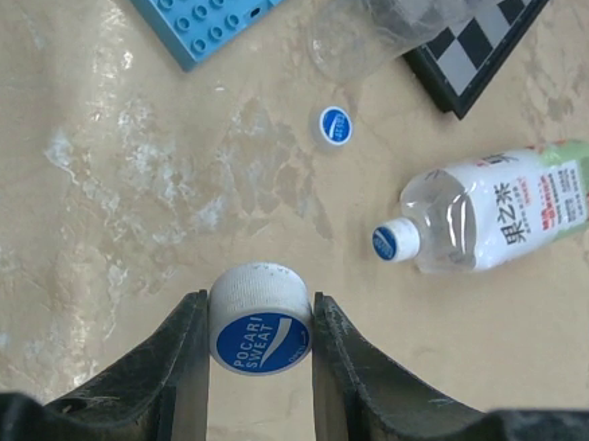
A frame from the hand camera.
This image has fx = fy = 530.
Is the spot at x=253, y=280 less than 10 centimeters out from the lens? Reply YES or NO.
NO

distance camera the spot at x=418, y=105
Give it in centimeters. Number only.
46.1

Depth estimate for the spot at x=66, y=16, please. Give it in centimeters. Number only.
31.1

Next, the distance between the spot at x=418, y=105 and the spot at x=121, y=316. Give it in centimeters. Number only.
30.1

Distance between the spot at x=258, y=276 and the spot at x=565, y=23 please
Give it in centimeters. Number only.
59.5

I'd like to know which is nearer the camera: the spot at x=121, y=316 or the spot at x=378, y=71.
spot at x=121, y=316

In terms of depth, which comes first from the camera: the spot at x=258, y=276 or the spot at x=565, y=23?
spot at x=258, y=276

